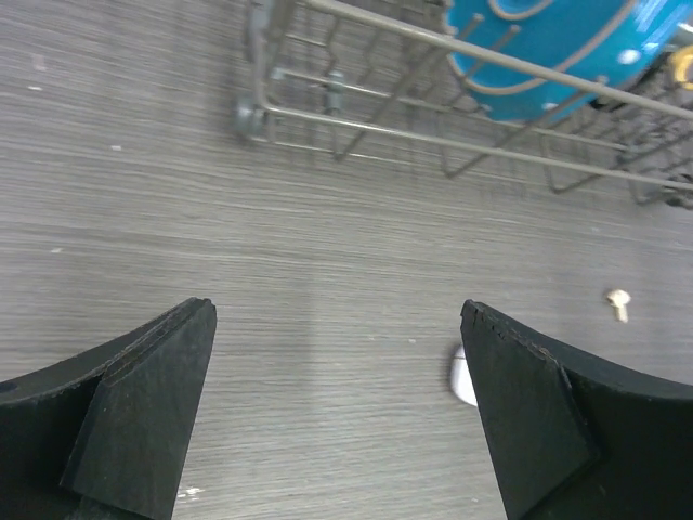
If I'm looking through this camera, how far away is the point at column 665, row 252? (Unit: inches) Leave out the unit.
18.4
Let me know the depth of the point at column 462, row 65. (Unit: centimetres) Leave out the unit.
30.3
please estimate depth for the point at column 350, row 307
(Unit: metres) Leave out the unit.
0.304
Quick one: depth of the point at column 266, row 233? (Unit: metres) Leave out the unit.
0.291
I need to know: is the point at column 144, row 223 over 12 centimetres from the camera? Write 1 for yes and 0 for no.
1
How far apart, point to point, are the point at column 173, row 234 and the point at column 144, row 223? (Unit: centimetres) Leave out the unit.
1.8
